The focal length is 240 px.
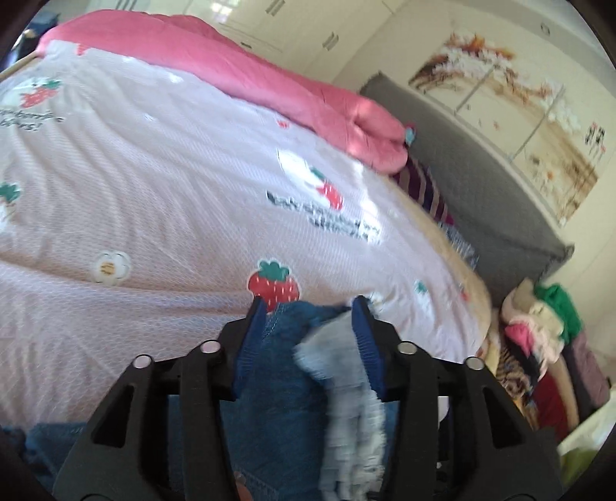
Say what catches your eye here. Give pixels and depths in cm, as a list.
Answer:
- bed [154, 193]: 19.8 cm

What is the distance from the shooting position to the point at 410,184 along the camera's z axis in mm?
1108

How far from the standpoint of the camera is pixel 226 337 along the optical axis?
83mm

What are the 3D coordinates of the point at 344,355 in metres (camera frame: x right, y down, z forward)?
(0.027, 0.082, 0.162)

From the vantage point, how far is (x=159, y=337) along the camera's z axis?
129mm

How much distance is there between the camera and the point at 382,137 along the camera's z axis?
1084 mm

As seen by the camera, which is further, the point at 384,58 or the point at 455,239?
the point at 384,58

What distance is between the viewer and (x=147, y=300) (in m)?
0.140

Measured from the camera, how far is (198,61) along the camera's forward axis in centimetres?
40.9

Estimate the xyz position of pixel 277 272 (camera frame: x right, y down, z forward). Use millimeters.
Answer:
(-31, 27, 244)

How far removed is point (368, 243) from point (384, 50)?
2741mm

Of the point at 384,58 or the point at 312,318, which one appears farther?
the point at 384,58

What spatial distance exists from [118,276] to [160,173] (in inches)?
5.23

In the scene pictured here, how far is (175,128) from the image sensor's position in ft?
0.918

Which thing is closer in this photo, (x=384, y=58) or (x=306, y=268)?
(x=306, y=268)

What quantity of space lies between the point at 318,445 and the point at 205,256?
182mm

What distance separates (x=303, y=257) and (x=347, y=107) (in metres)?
0.980

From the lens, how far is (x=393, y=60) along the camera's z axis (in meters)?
1.816
